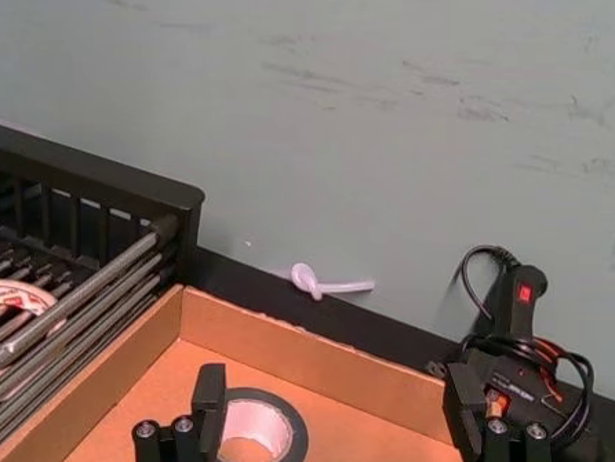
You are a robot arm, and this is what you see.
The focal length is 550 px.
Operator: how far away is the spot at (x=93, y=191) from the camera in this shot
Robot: Approx. 34.3 cm
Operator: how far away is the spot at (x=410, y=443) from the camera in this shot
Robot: Approx. 31.1 cm
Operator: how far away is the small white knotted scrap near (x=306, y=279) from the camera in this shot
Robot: Approx. 41.6 cm
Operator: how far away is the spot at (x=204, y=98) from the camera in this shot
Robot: Approx. 41.3 cm
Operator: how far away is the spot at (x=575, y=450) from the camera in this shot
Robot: Approx. 30.2 cm
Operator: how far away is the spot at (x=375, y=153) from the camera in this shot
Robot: Approx. 38.1 cm
